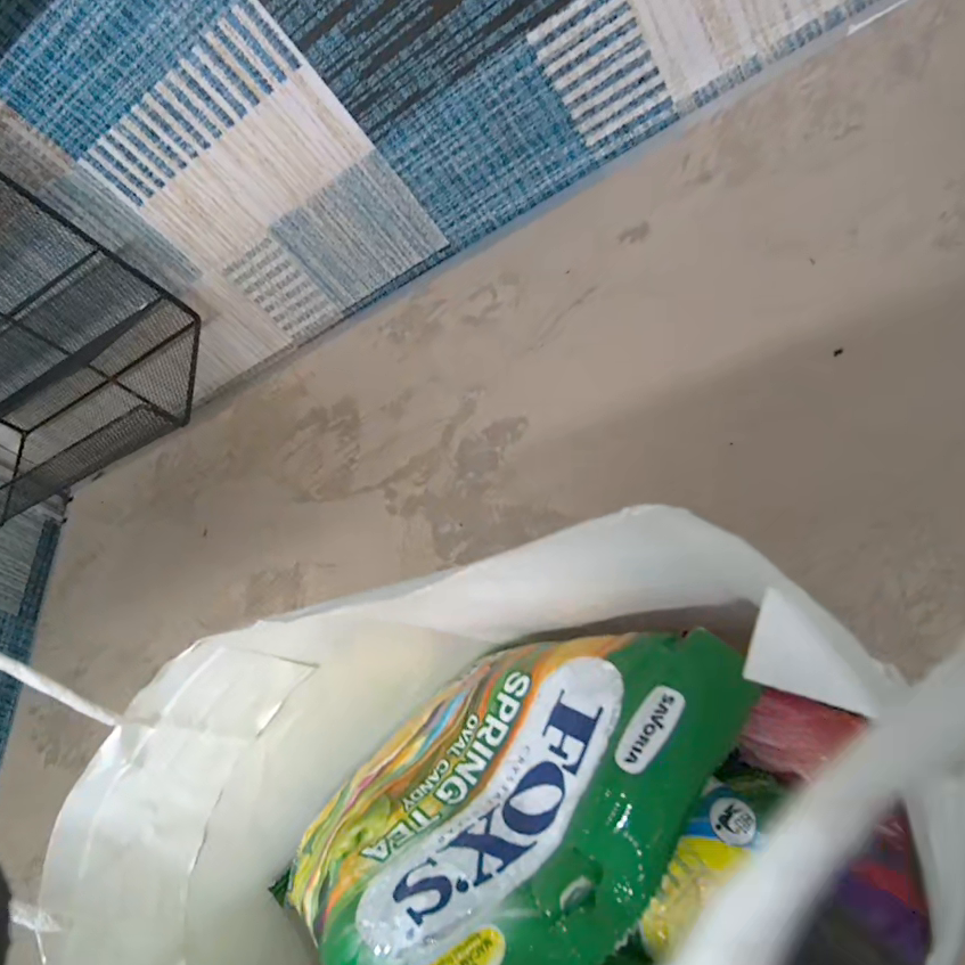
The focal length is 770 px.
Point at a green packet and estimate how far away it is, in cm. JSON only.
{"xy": [482, 859], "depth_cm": 19.2}
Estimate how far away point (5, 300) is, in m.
0.75
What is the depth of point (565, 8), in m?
0.55
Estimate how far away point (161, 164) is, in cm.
66.1
